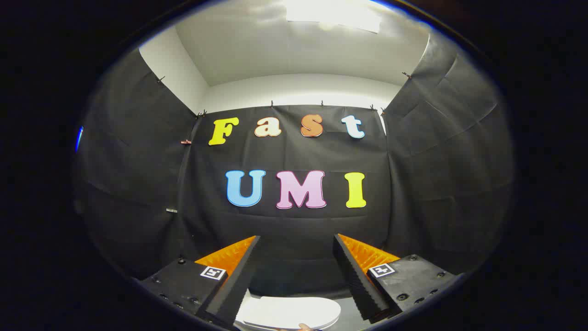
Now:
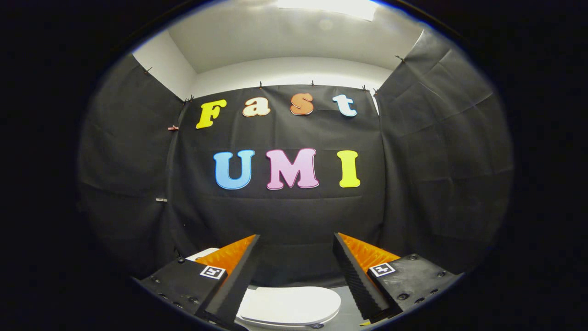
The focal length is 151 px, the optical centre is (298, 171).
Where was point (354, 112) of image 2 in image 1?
[362, 133]
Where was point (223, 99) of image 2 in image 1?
[235, 117]
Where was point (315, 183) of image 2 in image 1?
[322, 203]
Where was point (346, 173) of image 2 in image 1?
[353, 194]
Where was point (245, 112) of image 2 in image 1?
[257, 132]
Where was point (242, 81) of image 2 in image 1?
[254, 98]
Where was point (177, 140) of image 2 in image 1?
[189, 154]
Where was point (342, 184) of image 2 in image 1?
[348, 204]
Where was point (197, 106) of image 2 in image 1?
[210, 122]
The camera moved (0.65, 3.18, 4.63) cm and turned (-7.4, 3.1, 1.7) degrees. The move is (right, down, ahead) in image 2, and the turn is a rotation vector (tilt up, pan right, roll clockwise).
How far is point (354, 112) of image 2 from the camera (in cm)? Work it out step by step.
Match in image 1: (362, 133)
Lens distortion: too large to triangulate
Depth by eye ≈ 129.4 cm
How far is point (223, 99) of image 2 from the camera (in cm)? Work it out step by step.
Match in image 1: (235, 117)
Lens distortion: too large to triangulate
Depth by eye ≈ 123.5 cm
